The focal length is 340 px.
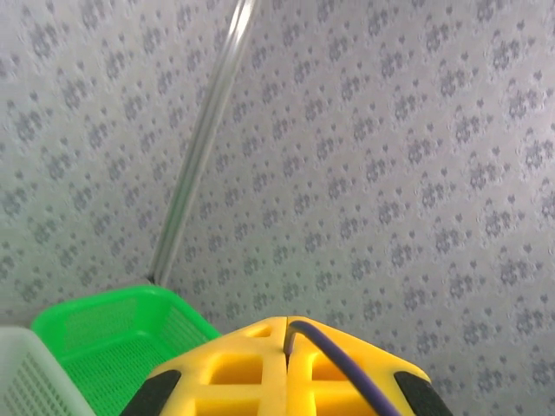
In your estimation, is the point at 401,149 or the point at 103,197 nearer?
the point at 401,149

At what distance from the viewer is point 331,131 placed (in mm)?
706

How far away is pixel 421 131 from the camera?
628 mm

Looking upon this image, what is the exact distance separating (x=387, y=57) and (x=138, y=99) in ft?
1.598

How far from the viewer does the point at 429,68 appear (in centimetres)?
61.3

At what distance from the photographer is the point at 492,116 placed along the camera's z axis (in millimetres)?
575

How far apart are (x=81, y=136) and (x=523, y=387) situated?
0.889 meters

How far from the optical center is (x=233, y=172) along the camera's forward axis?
32.35 inches

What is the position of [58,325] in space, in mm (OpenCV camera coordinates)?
(-365, 191, 550)

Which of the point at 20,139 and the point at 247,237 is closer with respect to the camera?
the point at 20,139

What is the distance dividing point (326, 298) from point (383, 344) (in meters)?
0.146

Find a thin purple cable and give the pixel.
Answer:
(347,364)

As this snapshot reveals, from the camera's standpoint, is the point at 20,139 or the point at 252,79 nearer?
the point at 20,139

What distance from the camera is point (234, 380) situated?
7.4 cm

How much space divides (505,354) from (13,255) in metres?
0.882

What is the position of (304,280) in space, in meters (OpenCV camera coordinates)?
(0.051, 0.160, 0.757)

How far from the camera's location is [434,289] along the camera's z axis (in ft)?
2.095

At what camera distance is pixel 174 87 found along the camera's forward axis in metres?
0.720
